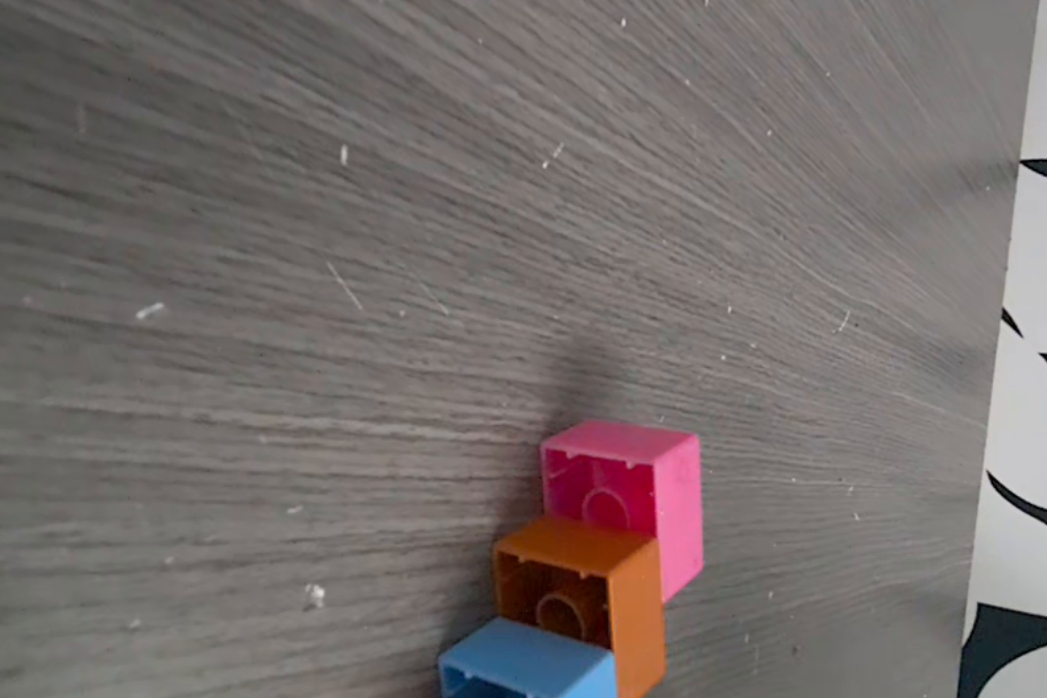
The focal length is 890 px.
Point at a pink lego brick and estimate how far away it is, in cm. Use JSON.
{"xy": [619, 473], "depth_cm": 18.9}
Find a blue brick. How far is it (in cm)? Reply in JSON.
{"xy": [522, 681], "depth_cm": 16.9}
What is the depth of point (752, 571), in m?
0.314
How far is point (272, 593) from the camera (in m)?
0.146
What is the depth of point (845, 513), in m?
0.394
